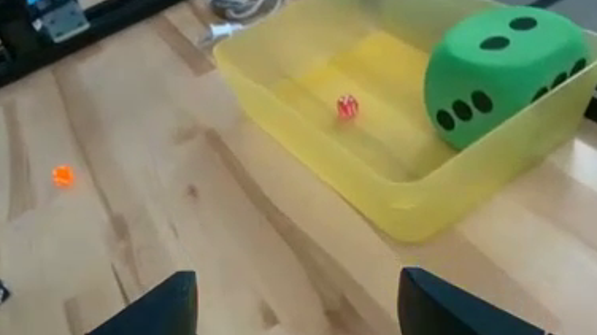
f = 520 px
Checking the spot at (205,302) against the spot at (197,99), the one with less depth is the spot at (205,302).
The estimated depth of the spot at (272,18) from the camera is 483 millimetres.
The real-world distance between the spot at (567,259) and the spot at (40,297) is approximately 366 millimetres.
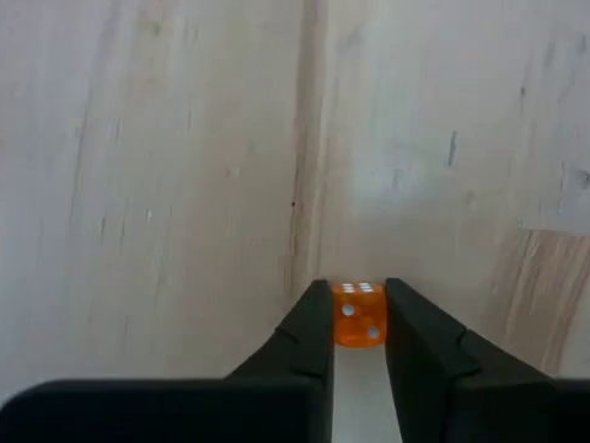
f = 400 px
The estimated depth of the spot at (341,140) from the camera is 101 millimetres.
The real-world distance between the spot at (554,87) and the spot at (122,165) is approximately 113 millimetres.
